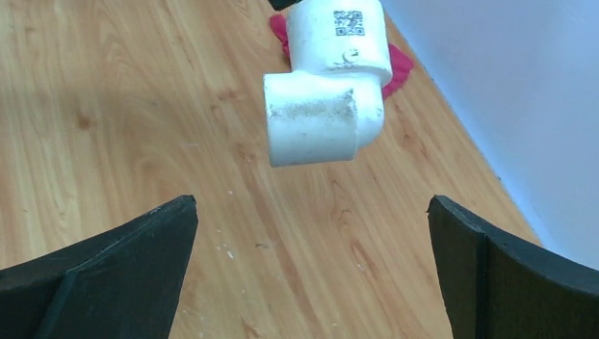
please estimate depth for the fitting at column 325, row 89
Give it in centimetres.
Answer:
14
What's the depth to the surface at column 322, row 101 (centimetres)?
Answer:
14
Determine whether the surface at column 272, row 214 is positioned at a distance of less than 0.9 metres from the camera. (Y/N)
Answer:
Y
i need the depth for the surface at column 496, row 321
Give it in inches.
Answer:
4
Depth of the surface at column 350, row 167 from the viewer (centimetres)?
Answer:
55
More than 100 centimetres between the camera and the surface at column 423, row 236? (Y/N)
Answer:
N
